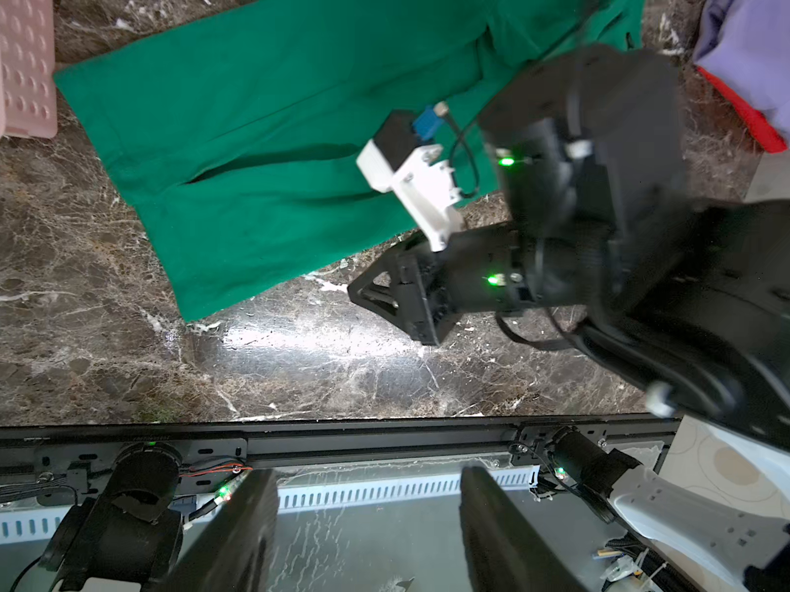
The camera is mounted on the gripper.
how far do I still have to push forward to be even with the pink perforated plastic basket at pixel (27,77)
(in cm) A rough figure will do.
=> 21
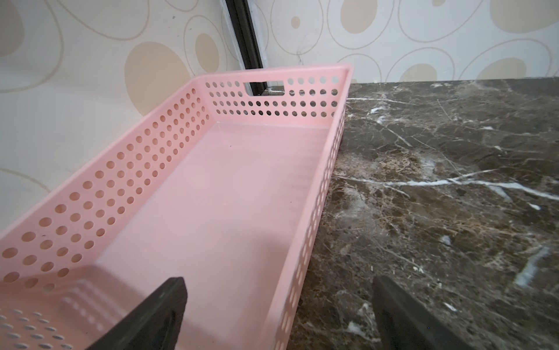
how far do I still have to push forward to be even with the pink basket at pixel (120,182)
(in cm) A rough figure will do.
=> 14
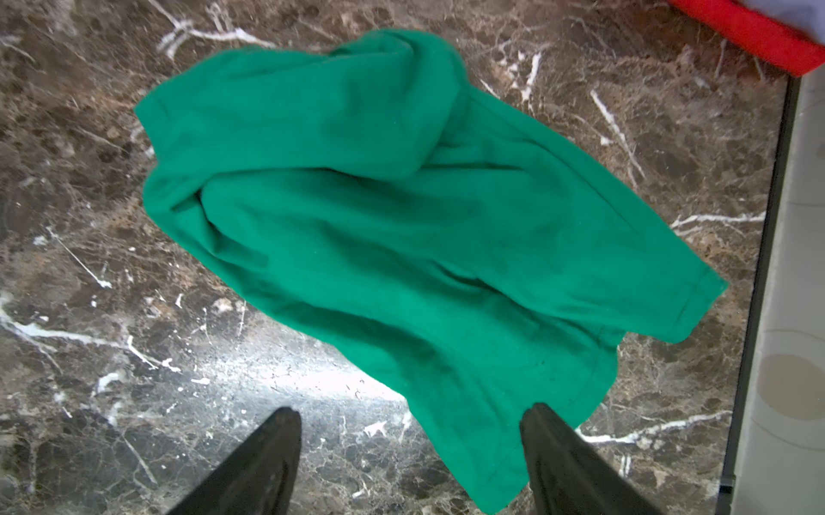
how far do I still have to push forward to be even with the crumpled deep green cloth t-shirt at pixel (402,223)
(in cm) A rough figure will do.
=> 14
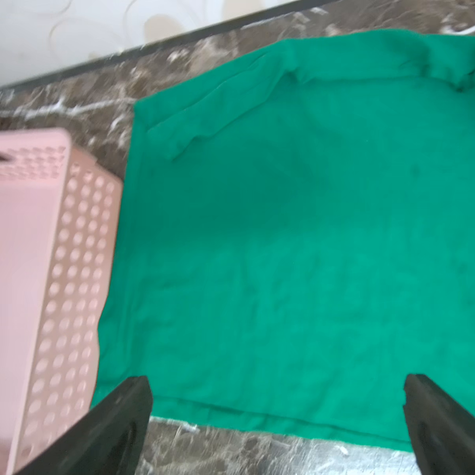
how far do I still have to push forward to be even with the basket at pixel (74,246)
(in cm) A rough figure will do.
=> 16
